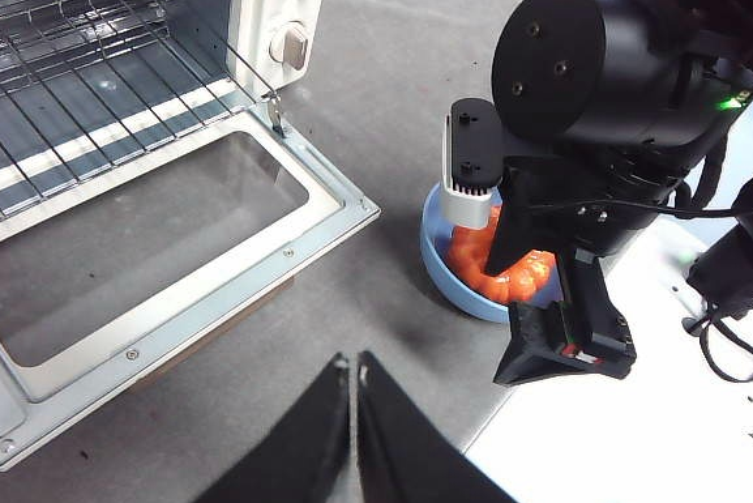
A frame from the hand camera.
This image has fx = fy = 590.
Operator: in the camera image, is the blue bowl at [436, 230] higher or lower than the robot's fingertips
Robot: In the camera image, the blue bowl at [436, 230] appears higher than the robot's fingertips.
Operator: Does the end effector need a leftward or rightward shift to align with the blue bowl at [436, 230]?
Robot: Should be right.
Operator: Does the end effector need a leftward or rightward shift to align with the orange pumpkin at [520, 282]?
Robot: Should be right.
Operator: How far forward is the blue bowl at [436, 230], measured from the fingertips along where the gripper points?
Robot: It's 33.4 centimetres.
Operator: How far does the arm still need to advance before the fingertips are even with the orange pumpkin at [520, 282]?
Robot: Estimated 28.6 centimetres.
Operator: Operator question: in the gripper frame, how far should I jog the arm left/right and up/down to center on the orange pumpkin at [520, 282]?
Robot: It's 12.4 centimetres to the right and 12.2 centimetres down in the gripper's frame.
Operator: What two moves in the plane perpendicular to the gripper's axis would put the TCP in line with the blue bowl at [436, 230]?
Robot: In the gripper frame, pointing the fingers straight at the blue bowl at [436, 230] calls for a shift of 6.7 centimetres to the right and 9.8 centimetres down.
